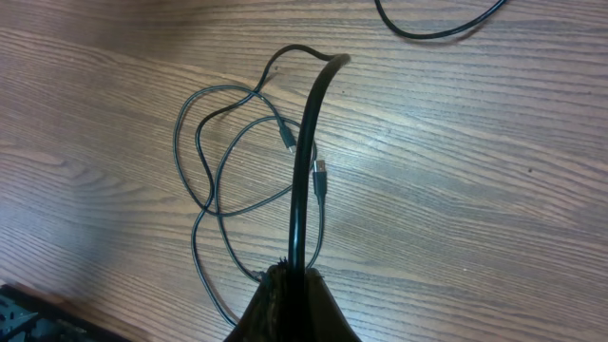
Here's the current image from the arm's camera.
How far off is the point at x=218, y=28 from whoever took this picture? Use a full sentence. From where the picture was taken, the point at x=218, y=28 is about 37 cm away.
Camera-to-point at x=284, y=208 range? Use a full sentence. From where the picture was taken, the point at x=284, y=208 is about 36 cm away.
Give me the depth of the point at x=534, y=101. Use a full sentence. Relative to the camera, the point at x=534, y=101 sits at a depth of 30 cm.
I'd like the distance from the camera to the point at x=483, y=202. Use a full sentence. The depth of the point at x=483, y=202 is 31 cm.
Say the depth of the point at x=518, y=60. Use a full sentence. The depth at the point at x=518, y=60 is 30 cm.
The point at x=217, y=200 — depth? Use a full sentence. From where the picture was taken, the point at x=217, y=200 is about 38 cm away.
